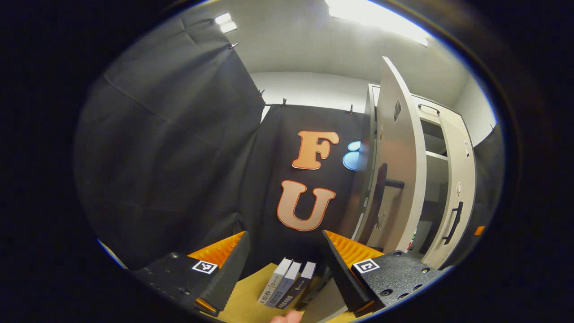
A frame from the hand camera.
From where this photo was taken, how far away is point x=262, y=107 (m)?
1.03 m.
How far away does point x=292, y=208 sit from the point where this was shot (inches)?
31 in.
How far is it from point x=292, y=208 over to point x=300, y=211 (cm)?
5 cm.
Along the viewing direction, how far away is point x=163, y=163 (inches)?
14 in.
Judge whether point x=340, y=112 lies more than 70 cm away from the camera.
Yes.
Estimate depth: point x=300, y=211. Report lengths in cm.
76 cm.
